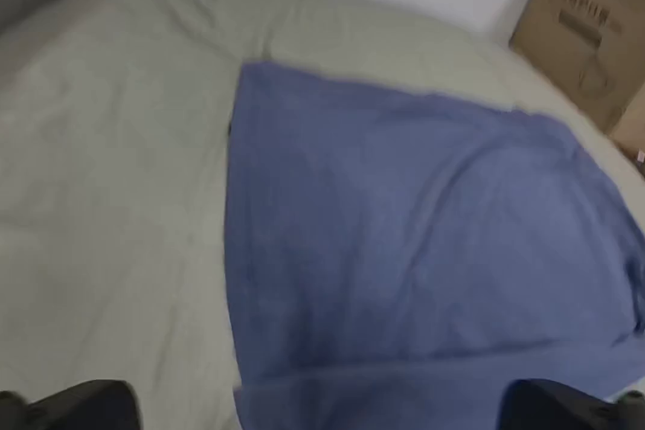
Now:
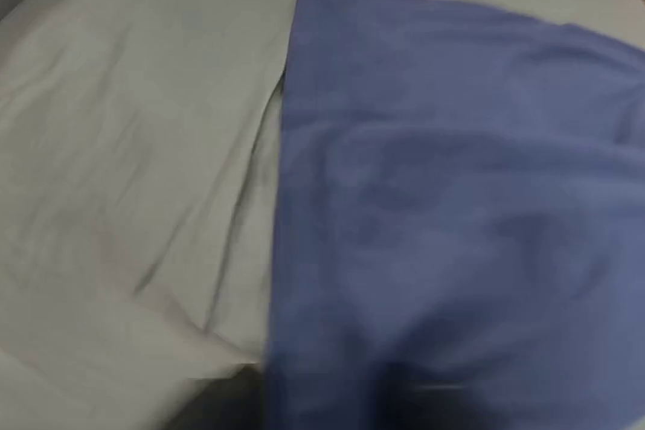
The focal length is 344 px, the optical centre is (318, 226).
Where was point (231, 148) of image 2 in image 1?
[200, 163]
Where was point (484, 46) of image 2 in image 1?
[357, 112]
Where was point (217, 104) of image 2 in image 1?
[190, 138]
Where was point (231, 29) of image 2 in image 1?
[196, 91]
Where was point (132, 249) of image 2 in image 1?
[144, 208]
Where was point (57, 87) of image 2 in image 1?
[72, 110]
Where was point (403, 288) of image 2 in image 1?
[290, 233]
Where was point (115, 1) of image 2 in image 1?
[105, 51]
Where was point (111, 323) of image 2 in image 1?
[131, 244]
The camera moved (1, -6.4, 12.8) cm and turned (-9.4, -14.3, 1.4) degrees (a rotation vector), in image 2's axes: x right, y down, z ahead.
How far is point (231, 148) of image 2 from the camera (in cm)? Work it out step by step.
Same point in image 1: (200, 163)
Lens distortion: too large to triangulate
Depth by eye: about 16.6 cm
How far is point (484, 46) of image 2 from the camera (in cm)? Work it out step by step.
Same point in image 1: (357, 112)
Lens distortion: too large to triangulate
Depth by eye: about 22.4 cm
